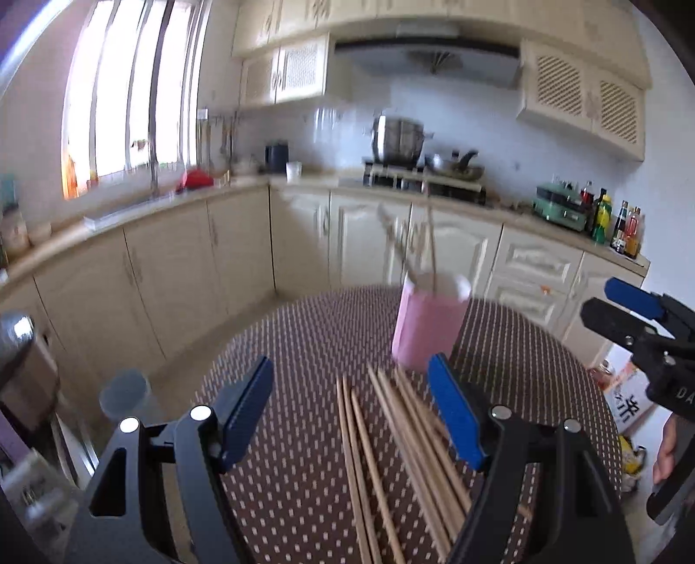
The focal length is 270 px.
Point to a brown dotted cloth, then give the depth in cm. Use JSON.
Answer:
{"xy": [304, 499], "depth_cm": 19.9}

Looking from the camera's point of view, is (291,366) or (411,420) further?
(291,366)

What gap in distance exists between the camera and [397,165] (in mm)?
1382

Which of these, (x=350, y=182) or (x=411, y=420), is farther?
(x=350, y=182)

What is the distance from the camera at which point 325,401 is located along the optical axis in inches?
12.31

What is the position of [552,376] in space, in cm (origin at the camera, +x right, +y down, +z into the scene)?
(31.3, 13.3, 31.4)

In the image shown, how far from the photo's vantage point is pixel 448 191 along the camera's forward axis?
1257 mm

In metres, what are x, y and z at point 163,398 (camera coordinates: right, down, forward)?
(-0.931, 0.542, 1.023)

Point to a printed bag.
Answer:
(625, 399)

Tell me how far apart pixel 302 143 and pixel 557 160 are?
1.85 meters

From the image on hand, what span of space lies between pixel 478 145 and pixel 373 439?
68.34 inches

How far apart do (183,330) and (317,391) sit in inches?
49.88

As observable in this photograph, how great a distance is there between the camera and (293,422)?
0.924ft

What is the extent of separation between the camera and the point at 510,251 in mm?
1052

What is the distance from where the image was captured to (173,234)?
104.3 cm

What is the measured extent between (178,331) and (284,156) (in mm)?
1439

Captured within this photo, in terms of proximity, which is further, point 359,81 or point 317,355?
point 359,81

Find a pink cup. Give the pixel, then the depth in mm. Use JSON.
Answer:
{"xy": [428, 329], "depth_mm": 322}

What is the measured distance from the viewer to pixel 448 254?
1.19 meters

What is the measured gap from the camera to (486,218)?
103.8cm
